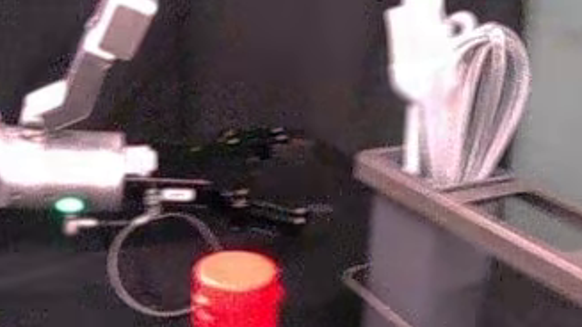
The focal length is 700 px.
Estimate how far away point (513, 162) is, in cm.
102.0
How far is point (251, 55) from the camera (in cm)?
93.6
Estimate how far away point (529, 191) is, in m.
0.358
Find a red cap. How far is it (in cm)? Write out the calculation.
Location: (237, 290)
Edges: (193, 297), (280, 297)
Apparent span = 280 - 193 = 87 px
Actual span ≈ 3.1 cm
Distance = focal length * actual span / apparent span = 700 * 3.1 / 87 = 24.9 cm
